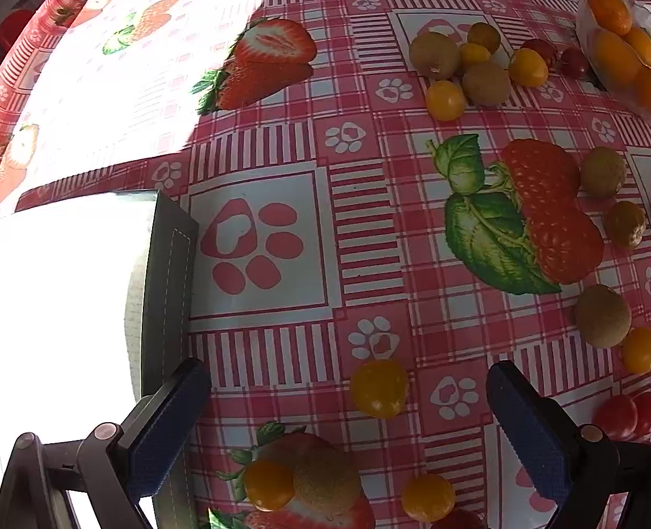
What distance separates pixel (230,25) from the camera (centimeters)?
Approximately 19 cm
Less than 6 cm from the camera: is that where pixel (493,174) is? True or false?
False
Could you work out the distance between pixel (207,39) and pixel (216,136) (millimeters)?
Approximately 102 mm
